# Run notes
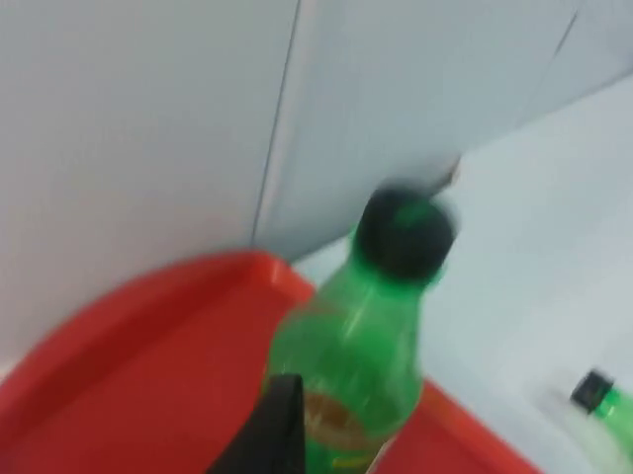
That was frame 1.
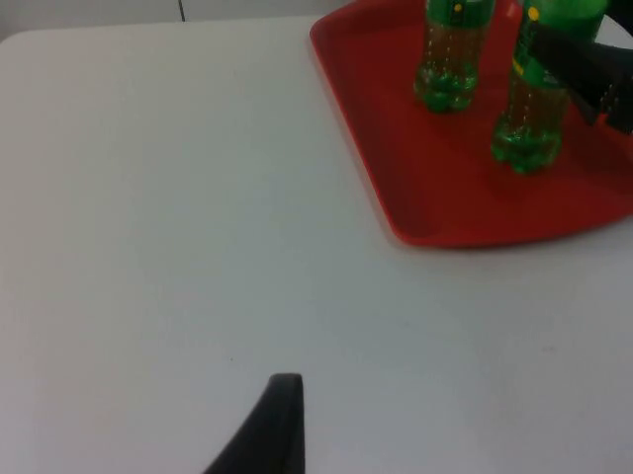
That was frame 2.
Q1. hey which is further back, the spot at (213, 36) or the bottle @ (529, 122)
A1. Looks like the spot at (213, 36).

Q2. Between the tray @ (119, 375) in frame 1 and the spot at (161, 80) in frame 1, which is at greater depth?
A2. Looks like the tray @ (119, 375) in frame 1.

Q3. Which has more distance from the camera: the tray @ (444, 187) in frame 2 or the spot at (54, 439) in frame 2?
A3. My answer is the tray @ (444, 187) in frame 2.

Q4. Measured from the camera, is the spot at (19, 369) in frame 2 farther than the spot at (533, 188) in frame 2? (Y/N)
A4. N.

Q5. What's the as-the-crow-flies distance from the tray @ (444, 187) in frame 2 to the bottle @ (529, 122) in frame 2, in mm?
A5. About 88 mm, straight-line.

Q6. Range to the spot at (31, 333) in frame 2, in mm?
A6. 454 mm, roughly.

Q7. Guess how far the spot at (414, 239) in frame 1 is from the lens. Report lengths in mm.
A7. Somewhere near 170 mm.

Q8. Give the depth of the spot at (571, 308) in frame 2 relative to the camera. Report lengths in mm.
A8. About 466 mm from the camera.

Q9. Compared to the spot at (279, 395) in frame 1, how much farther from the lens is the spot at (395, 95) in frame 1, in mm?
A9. Estimated 379 mm.

